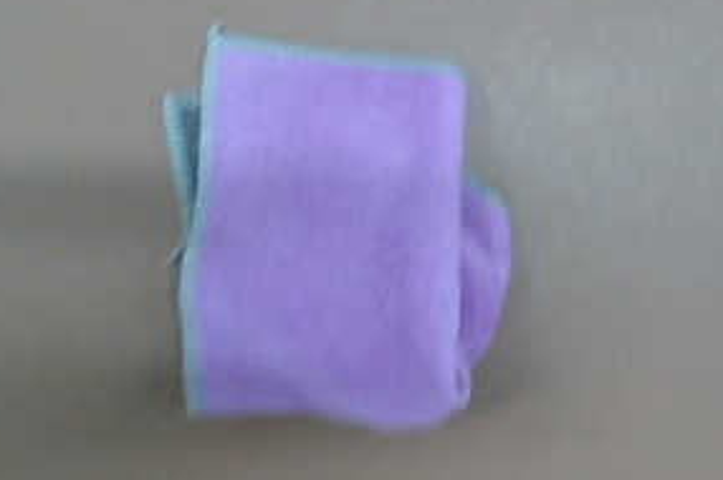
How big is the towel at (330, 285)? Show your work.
Physical size ~ 15.0 cm
Endpoints: (320, 415), (349, 54)
Size in the image = sqrt((349 - 320)**2 + (415 - 54)**2) = 362 px
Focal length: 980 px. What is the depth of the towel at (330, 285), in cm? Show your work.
Distance = focal length * physical size / size in the image = 980 * 15.0 / 362 = 40.6 cm
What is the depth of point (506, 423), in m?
0.420
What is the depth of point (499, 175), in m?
0.411
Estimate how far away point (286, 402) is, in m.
0.410
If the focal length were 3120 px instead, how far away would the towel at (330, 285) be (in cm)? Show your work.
Distance = focal length * physical size / size in the image = 3120 * 15.0 / 362 = 129.3 cm
